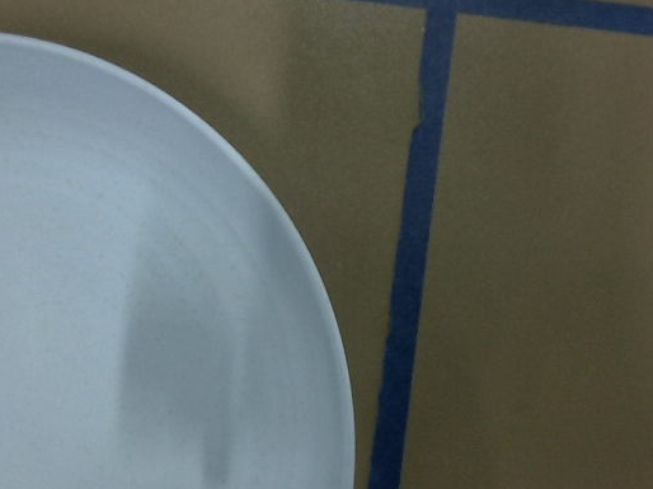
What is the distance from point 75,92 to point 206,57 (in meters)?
0.044

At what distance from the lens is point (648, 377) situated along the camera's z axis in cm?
18.9

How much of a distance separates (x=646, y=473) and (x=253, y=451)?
0.123m

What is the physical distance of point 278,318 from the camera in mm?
172

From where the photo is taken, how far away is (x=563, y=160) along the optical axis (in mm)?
192

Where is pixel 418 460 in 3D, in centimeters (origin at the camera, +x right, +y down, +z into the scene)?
(2.9, 6.8, 18.7)

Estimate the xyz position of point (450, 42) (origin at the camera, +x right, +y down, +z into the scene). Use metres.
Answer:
(0.041, -0.067, 0.193)

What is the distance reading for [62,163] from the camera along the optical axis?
17.9 centimetres

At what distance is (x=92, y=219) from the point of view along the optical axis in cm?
18.1

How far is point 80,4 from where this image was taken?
0.632 ft

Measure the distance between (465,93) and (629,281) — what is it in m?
0.080

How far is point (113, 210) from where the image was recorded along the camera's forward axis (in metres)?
0.180

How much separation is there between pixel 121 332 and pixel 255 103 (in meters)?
0.084

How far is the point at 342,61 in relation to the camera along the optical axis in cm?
19.2

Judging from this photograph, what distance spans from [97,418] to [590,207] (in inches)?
6.66

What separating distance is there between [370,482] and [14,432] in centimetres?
11.1

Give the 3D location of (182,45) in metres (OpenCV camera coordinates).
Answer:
(-0.048, -0.066, 0.192)

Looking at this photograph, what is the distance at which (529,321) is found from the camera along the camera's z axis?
189 mm
